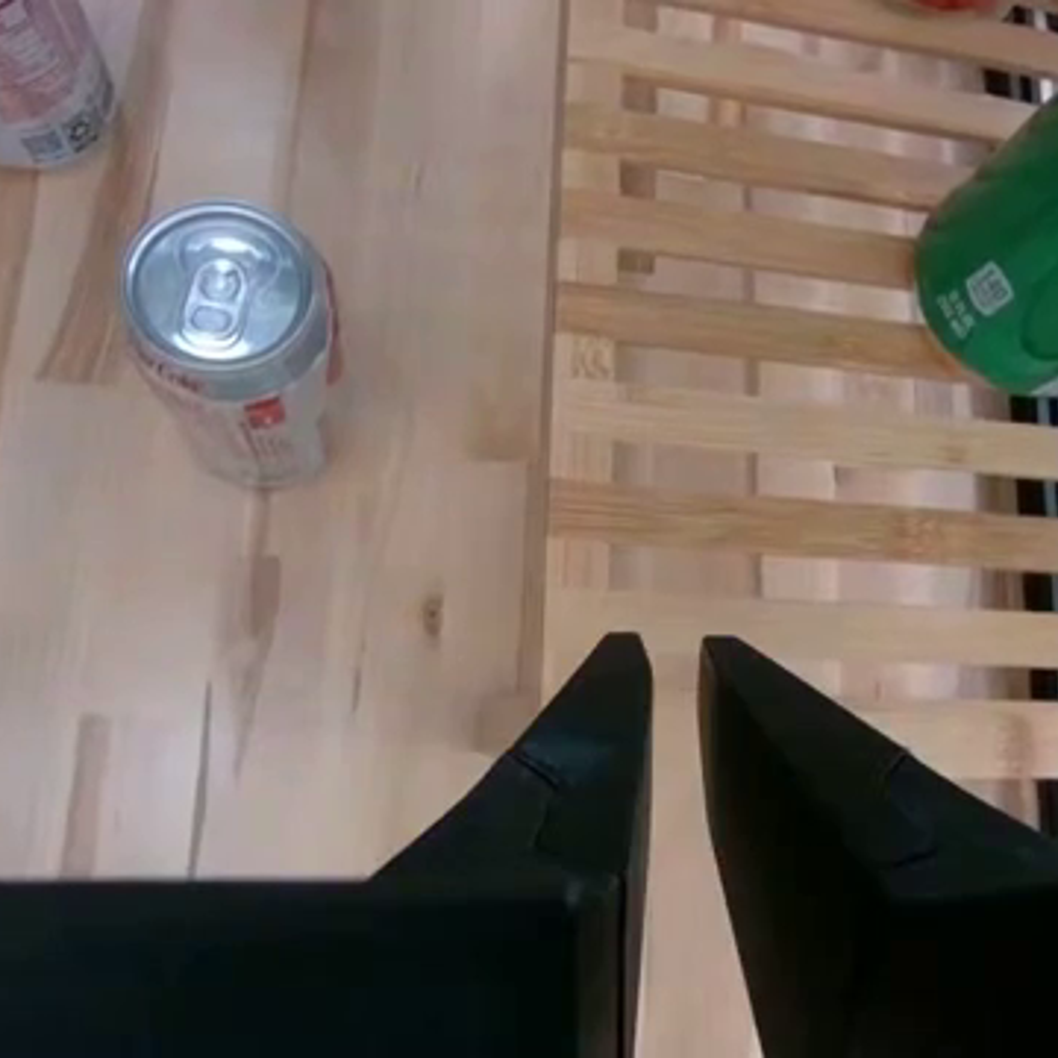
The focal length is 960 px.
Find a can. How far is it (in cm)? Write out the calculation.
Location: (227, 292)
Edges: (136, 360), (337, 329)
Apparent size = √((337 − 136)² + (360 − 329)²) = 203 px
Actual size ≈ 5.7 cm
Depth = focal length × actual size / apparent size = 960 × 5.7 / 203 = 27.0 cm
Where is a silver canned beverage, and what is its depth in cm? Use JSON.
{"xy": [4, 57], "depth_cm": 32.3}
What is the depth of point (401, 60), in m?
0.437
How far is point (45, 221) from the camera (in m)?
0.387
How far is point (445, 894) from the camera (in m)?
0.035
